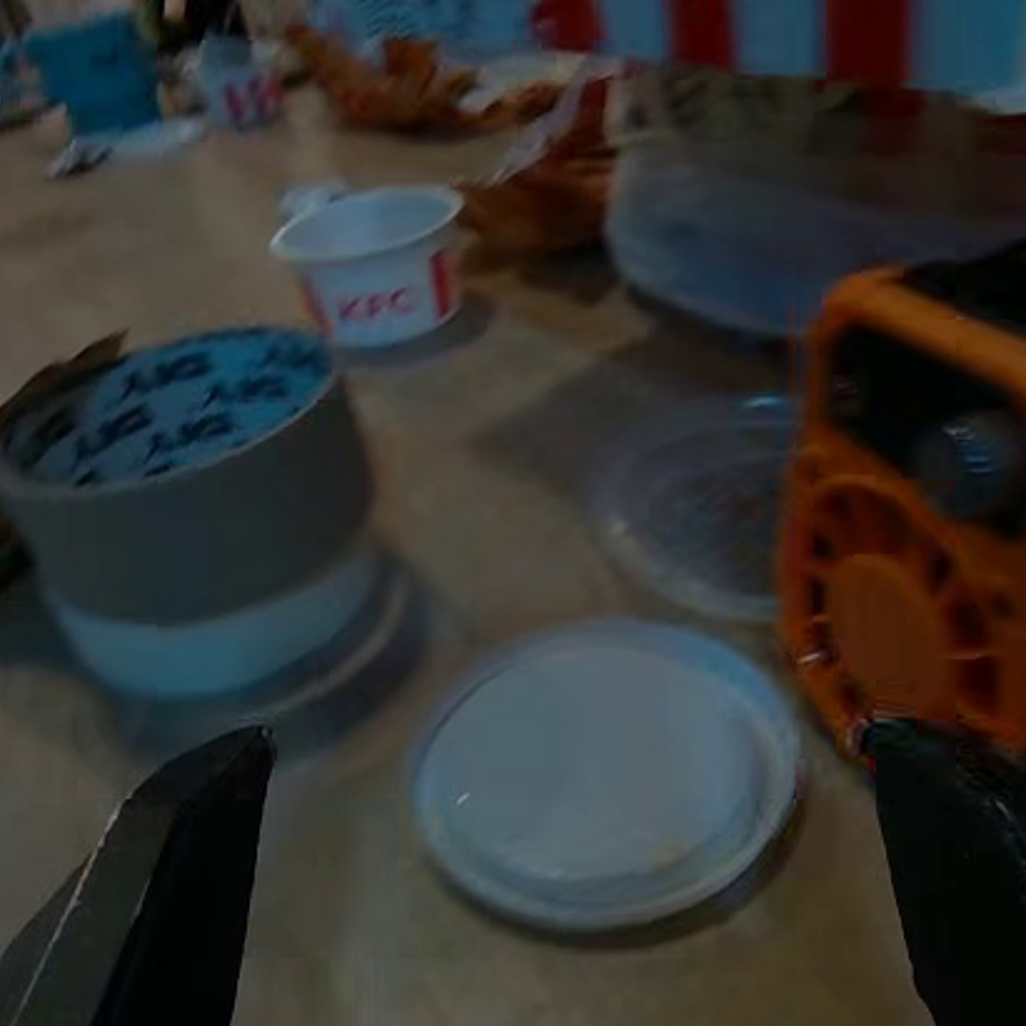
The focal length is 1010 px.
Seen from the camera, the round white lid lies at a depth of 17.5cm.
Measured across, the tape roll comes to 7.3cm.
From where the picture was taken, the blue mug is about 76.2cm away.
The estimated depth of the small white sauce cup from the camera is 35.0cm.
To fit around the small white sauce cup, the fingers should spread 6.2cm.
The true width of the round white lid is 7.0cm.
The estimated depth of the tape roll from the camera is 19.8cm.
